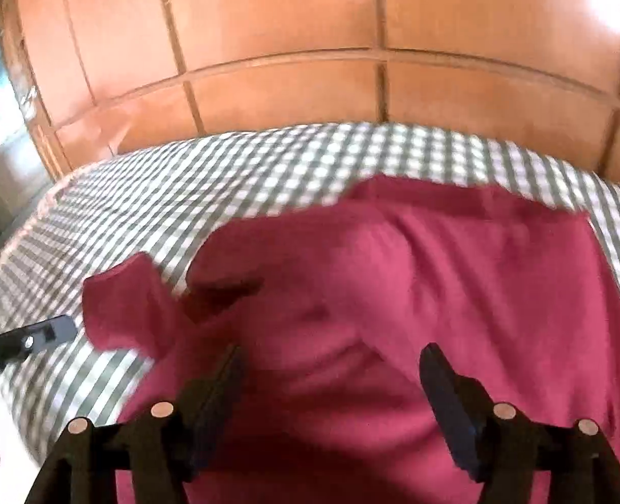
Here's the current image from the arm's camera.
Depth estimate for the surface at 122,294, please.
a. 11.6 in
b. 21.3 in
a
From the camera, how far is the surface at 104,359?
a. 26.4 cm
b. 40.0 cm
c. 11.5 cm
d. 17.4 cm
a
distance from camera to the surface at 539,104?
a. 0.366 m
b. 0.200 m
a
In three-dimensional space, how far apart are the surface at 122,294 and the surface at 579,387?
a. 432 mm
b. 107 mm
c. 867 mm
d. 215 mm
a
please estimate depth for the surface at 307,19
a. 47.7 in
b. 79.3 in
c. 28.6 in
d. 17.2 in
d
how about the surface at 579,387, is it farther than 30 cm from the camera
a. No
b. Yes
a
